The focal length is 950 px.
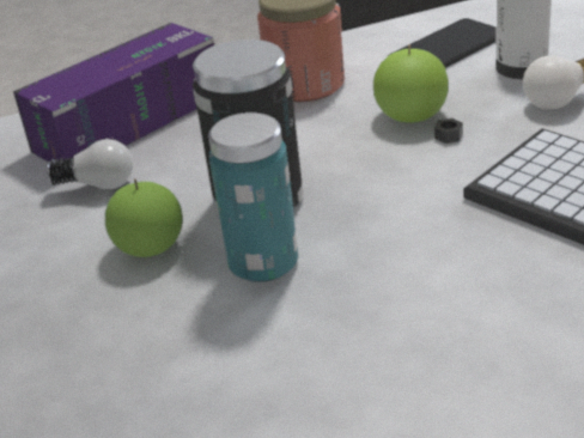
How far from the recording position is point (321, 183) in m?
0.895

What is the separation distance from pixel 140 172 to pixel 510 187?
14.23 inches

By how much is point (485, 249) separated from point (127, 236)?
0.977 ft

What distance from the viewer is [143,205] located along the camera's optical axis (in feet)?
2.591

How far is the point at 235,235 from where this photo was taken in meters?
0.753

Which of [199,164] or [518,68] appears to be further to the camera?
[518,68]

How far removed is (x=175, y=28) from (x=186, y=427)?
534mm

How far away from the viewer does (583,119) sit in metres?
0.946

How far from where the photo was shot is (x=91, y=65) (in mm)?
992

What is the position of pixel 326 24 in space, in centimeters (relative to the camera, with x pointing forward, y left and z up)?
(98.7, -3.6, 20.3)

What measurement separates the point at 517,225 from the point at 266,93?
0.795 feet

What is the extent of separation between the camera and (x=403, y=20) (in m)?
1.187

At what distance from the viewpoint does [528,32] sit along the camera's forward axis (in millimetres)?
996

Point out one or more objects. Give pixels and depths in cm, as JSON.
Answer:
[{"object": "nut", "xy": [449, 131], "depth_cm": 92.5}, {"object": "box", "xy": [113, 93], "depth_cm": 95.6}, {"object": "phone", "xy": [456, 41], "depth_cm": 110.4}, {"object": "bulb", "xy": [93, 166], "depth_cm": 89.4}]

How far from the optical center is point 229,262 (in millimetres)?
783

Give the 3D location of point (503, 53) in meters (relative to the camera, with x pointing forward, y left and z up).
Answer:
(1.023, -0.230, 0.180)
